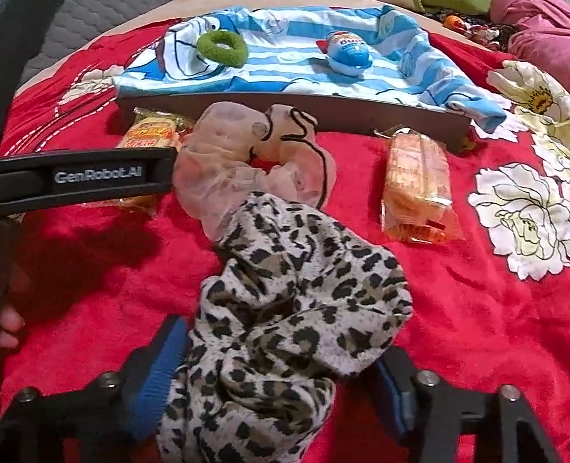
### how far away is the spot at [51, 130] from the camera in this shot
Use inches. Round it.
9

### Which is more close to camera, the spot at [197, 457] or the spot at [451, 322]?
spot at [197, 457]

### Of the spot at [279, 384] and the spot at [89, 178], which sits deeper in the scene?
spot at [89, 178]

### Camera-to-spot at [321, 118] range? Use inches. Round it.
9

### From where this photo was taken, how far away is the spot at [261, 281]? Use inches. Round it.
4

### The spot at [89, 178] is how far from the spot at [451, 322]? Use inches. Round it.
6

